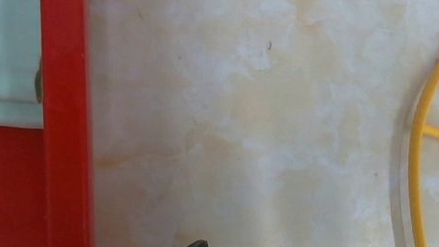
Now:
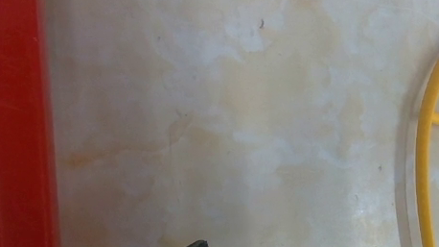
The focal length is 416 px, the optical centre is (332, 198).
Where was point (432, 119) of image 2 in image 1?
[424, 131]
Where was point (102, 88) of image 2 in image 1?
[129, 101]
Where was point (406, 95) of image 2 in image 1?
[400, 109]
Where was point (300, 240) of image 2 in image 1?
[302, 239]
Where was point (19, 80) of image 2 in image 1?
[68, 87]
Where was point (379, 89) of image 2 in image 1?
[375, 104]
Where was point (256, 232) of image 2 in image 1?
[262, 230]
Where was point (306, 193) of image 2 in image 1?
[307, 196]
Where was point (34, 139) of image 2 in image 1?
[77, 136]
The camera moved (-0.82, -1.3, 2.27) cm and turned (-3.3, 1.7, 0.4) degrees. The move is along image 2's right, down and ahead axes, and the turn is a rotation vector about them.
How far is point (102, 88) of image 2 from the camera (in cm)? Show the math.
Match in image 1: (129, 101)
Lens distortion: small
With the camera's turn undone = (129, 101) rotated by (3.3, -1.7, -0.4) degrees = (109, 75)
Disparity in y = 75 - 88 = -13 px
Pixels from centre = 75 - 198 = -123 px
Depth = (focal length × move down - pixels from centre × move ahead) / disparity = (416 × (-1.3) - (-123) × 2.27) / (-13) = (-540.8 - (-279.21)) / (-13) = -261.59 / (-13) = 20.1 cm
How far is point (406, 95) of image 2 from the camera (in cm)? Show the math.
Match in image 1: (400, 109)
Lens distortion: small
With the camera's turn undone = (400, 109) rotated by (3.3, -1.7, -0.4) degrees = (388, 84)
Disparity in x = 388 - 406 = -18 px
Pixels from centre = 388 - 332 = 56 px
Depth = (focal length × move right - pixels from centre × move ahead) / disparity = (416 × (-0.82) - 56 × 2.27) / (-18) = (-341.12 - 127.12) / (-18) = -468.24 / (-18) = 26.0 cm
